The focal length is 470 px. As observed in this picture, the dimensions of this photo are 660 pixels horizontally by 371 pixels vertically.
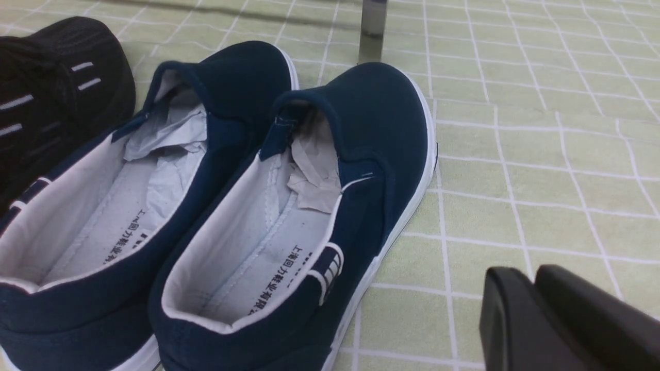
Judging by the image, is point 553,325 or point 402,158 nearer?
point 553,325

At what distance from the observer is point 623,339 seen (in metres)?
0.083

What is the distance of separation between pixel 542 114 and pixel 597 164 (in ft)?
0.189

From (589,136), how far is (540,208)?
9.3cm

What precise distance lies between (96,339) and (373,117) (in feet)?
0.494

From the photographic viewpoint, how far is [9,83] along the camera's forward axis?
0.805 feet

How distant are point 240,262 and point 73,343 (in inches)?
3.30

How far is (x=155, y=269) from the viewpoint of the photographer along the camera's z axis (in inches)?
7.18

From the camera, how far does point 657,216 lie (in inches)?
11.40

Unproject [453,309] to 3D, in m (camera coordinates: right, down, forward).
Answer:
(0.062, 0.060, 0.236)

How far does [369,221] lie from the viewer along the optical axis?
22.0 centimetres

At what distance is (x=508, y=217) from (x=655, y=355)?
21.5 centimetres

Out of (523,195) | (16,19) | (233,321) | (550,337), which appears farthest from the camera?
(16,19)

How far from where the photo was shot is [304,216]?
259mm

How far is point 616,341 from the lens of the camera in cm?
8.5

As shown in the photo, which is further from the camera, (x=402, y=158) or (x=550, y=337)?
(x=402, y=158)

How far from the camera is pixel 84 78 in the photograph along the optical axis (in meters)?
0.296

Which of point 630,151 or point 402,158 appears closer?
point 402,158

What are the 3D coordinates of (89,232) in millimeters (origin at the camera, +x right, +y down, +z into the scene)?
(-123, 22, 240)

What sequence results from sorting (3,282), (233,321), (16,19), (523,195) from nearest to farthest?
(3,282), (233,321), (523,195), (16,19)

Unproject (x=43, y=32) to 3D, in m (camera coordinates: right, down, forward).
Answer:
(-0.187, -0.102, 0.304)

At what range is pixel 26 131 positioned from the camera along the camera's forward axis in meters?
0.252

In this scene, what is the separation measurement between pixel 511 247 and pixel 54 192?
236 mm
